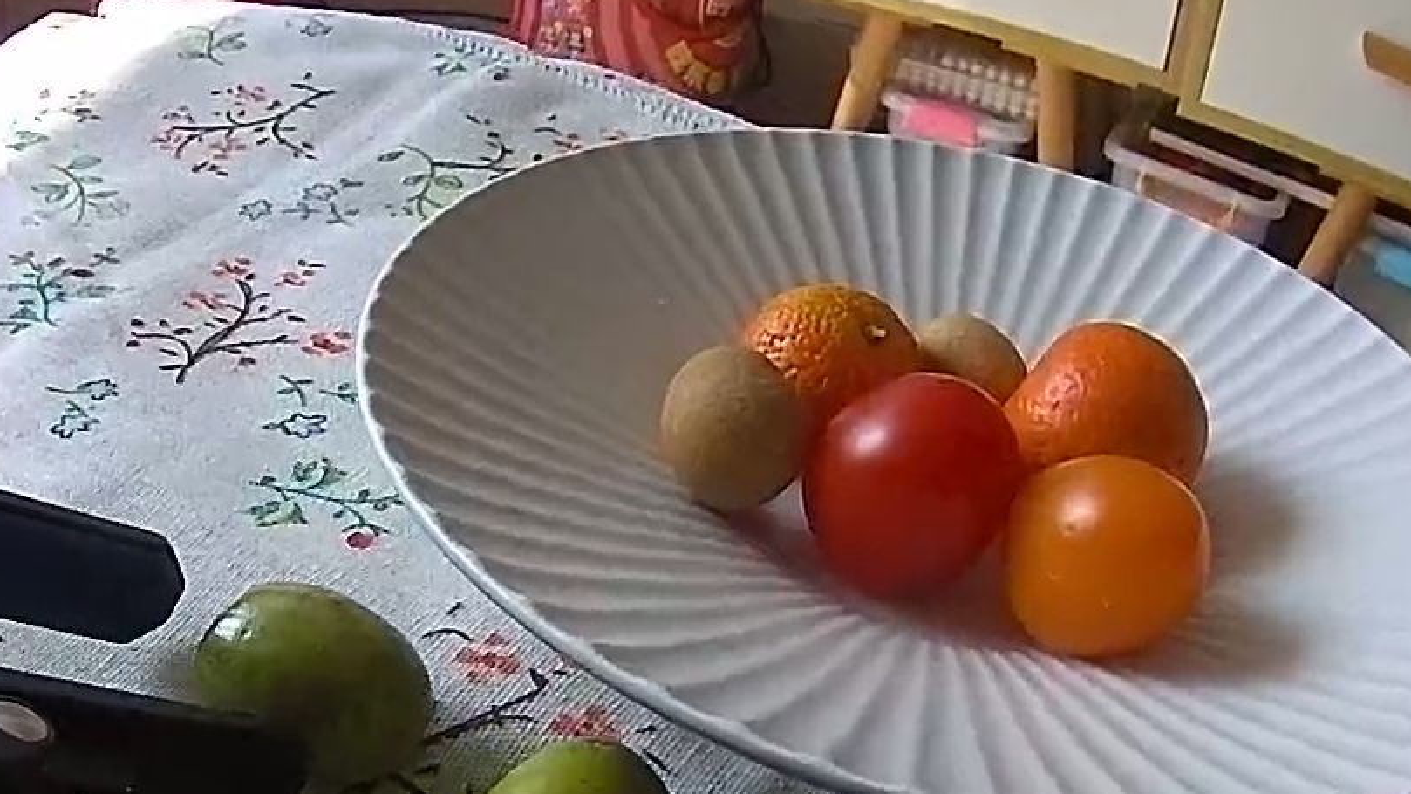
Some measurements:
The width across the red tomato located at (916, 463) works out to 36 mm.
The z-distance from the camera to the small brown round fruit located at (733, 416) is 209 mm.
The breadth of the small brown round fruit located at (733, 416) is about 26 mm.
